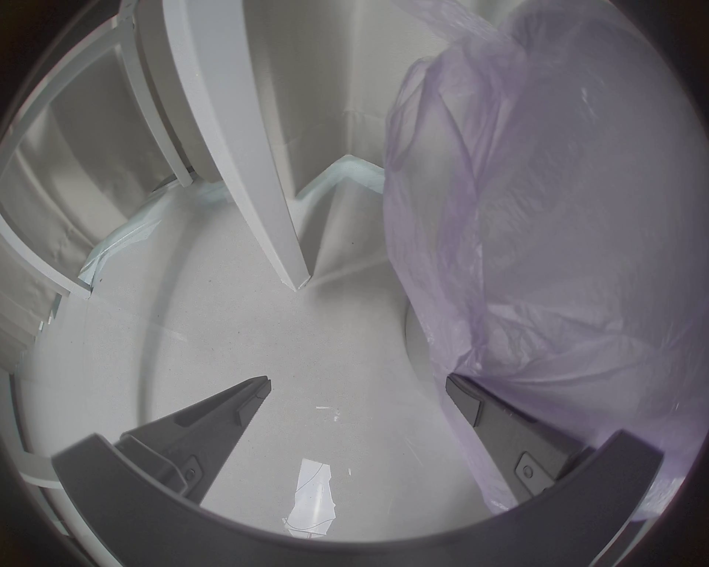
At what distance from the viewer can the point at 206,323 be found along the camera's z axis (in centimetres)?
19.7

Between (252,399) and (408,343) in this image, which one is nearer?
(252,399)

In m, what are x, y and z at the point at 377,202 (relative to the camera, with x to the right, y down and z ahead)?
(0.038, -0.130, 0.290)

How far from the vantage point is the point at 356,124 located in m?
0.25

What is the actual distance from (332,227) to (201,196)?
0.941ft

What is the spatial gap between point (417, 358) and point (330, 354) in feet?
0.30

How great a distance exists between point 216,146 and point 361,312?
189 mm

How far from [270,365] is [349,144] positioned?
1.168 ft

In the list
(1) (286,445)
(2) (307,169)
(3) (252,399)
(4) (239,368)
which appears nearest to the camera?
(3) (252,399)

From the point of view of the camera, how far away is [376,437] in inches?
6.13

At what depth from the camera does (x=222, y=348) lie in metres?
0.19

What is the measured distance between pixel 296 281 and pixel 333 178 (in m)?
0.22

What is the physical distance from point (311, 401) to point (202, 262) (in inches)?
9.39

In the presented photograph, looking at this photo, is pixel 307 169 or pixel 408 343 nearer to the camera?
pixel 408 343

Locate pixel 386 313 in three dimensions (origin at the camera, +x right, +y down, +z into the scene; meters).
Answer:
(0.037, 0.033, 0.211)

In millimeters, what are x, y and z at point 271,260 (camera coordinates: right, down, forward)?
(-79, -23, 175)

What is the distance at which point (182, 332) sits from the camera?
18.9 cm

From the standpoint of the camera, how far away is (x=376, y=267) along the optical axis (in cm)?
23.6

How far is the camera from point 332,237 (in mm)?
254

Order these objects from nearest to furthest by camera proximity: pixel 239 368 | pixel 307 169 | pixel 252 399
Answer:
pixel 252 399, pixel 239 368, pixel 307 169

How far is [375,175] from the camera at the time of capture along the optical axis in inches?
12.65

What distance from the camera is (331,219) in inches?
10.60
